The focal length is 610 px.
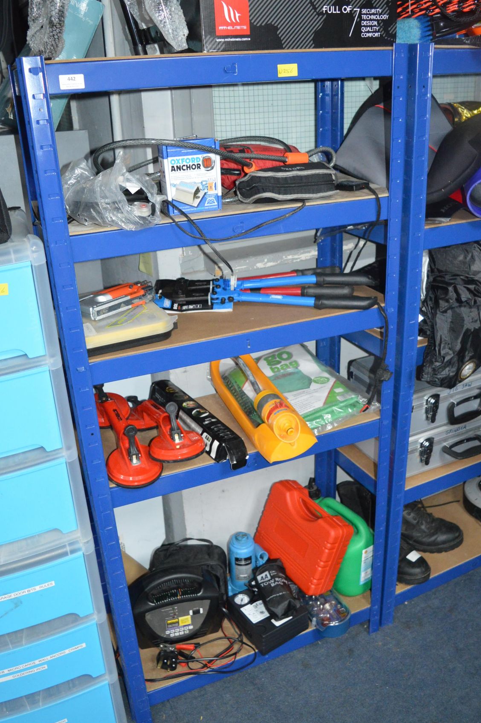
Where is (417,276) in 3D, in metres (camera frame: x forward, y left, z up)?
(1.57, -0.45, 0.22)

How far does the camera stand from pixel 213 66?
1.20 metres

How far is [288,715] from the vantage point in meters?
1.72

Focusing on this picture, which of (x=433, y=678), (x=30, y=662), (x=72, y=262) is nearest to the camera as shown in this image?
(x=72, y=262)

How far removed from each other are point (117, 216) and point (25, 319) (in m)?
0.28

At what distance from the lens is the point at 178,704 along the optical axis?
1.77 m

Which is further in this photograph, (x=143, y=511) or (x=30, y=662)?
(x=143, y=511)

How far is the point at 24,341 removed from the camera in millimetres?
1242

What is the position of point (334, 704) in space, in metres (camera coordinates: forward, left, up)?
(1.75, -0.27, -0.98)

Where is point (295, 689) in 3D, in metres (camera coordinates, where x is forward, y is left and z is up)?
(1.80, -0.16, -0.96)

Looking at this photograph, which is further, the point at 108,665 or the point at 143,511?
the point at 143,511

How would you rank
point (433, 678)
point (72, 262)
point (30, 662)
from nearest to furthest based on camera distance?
point (72, 262), point (30, 662), point (433, 678)

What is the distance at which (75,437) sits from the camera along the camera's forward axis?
61.6 inches

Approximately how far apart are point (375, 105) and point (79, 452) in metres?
1.23

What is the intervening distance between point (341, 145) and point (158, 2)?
66 centimetres

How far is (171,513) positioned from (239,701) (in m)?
0.58

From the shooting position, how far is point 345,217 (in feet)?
4.65

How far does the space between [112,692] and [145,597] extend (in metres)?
0.25

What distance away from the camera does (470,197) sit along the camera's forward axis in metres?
1.57

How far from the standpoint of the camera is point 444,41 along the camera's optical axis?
1.56 m

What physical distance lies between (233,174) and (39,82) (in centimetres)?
53

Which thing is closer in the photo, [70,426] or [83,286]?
[70,426]

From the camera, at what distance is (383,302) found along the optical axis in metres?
1.64
